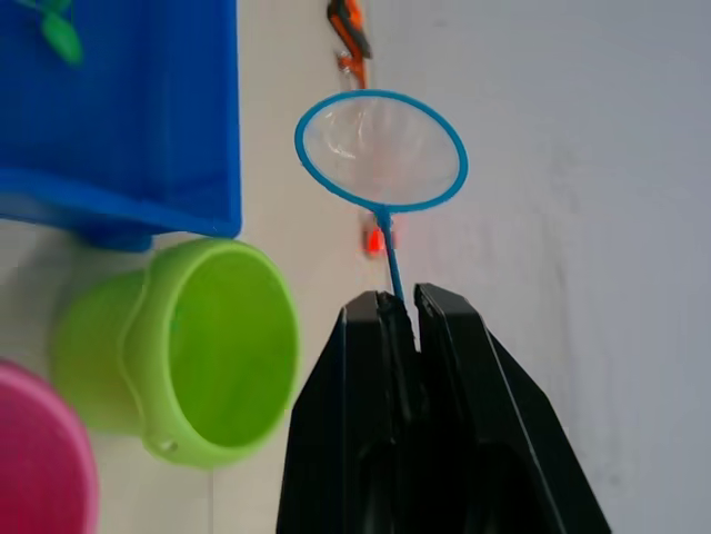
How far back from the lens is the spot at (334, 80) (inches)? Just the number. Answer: 26.3
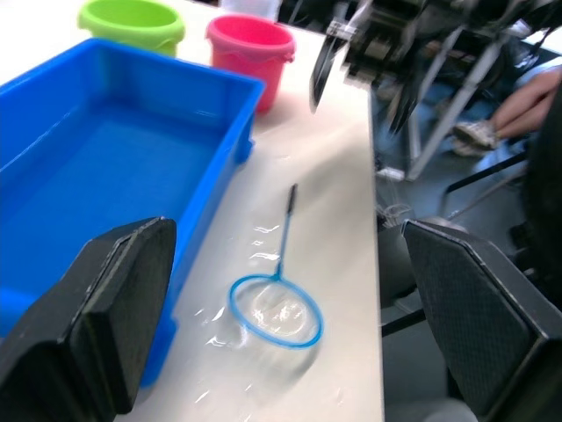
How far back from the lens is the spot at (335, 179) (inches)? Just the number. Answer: 16.0
